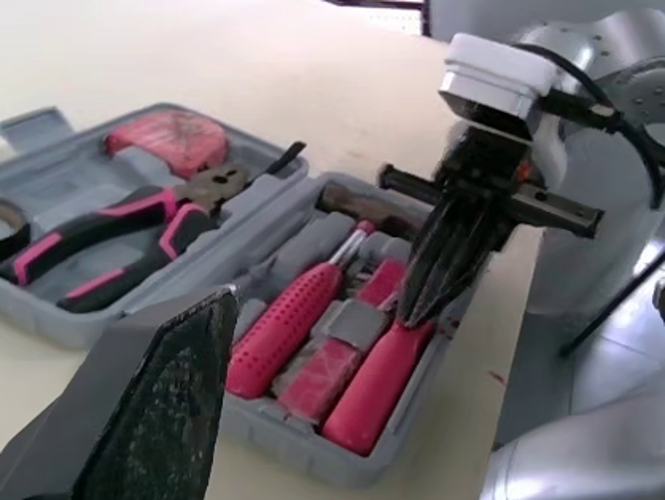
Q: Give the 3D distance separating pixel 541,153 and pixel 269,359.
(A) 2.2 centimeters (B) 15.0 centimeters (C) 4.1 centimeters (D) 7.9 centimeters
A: (B)
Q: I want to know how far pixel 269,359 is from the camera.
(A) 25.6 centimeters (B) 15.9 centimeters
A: (A)
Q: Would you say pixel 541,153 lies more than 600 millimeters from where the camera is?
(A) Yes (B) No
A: (B)
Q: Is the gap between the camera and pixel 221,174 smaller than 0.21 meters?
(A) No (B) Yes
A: (A)
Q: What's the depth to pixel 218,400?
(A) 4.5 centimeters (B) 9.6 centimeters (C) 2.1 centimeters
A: (B)
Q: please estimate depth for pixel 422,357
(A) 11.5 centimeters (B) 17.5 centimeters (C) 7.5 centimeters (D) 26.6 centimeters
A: (D)
